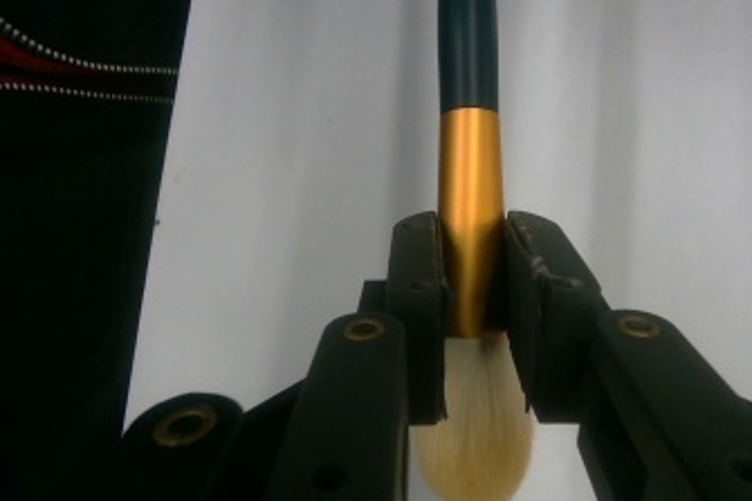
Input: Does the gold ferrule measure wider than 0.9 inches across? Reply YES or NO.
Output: NO.
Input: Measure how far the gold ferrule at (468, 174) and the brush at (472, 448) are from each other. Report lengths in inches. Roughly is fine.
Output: 2 inches.
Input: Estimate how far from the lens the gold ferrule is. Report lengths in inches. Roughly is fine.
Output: 3 inches.
